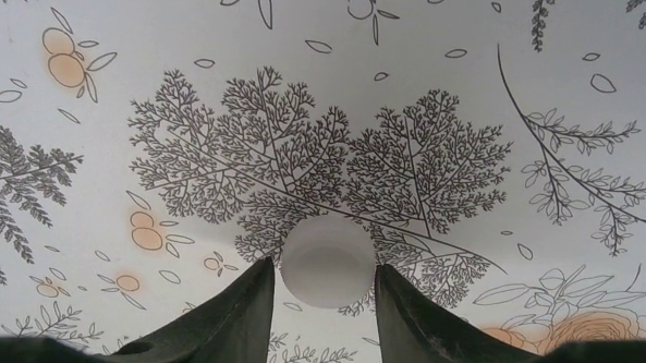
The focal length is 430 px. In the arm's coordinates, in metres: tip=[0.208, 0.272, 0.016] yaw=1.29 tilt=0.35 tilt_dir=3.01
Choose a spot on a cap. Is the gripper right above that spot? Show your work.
Cap: pixel (327, 262)
Spot straight below the gripper: (323, 270)
Offset right in the image: about 0.002 m
Offset up in the image: about 0.008 m
Image right, in the arm's axes = (cos(yaw), sin(yaw)) = (cos(1.29), sin(1.29)) = (0.277, 0.961)
Image up, in the arm's axes = (-sin(yaw), cos(yaw)) = (-0.961, 0.277)
Move = offset right * image right + offset up * image up = 0.002 * (0.277, 0.961) + 0.008 * (-0.961, 0.277) = (-0.007, 0.004) m
Target = tip + move = (0.208, 0.272) + (-0.007, 0.004) = (0.201, 0.276) m
Distance to move = sqrt((-0.007)^2 + 0.004^2) = 0.008 m
Lined up (within 0.02 m)? 0.008 < 0.02, so yes
